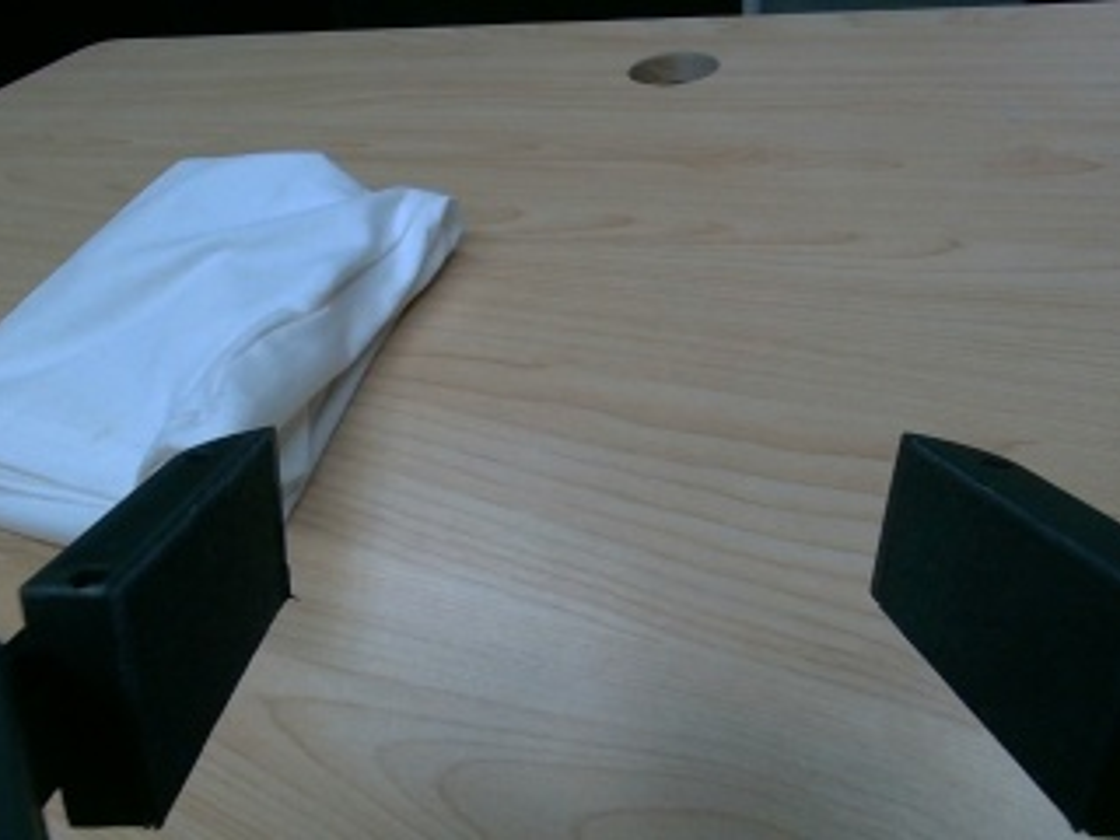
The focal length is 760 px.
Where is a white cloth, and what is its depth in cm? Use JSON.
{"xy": [204, 327], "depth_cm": 24.7}
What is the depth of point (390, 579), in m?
0.197
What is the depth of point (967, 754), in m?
0.145
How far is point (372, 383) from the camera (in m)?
0.258
